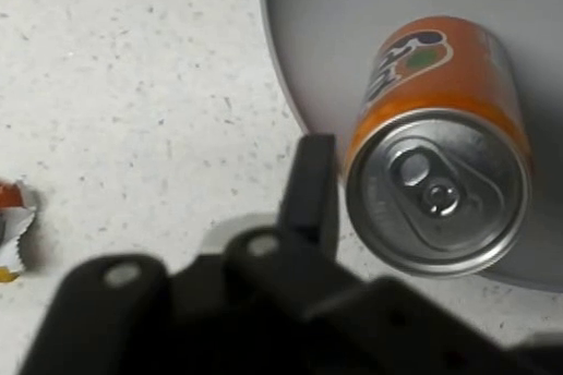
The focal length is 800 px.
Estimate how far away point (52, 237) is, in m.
0.347
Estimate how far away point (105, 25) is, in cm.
31.9
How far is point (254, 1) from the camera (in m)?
0.316
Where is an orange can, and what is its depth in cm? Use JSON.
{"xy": [441, 148], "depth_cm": 22.5}
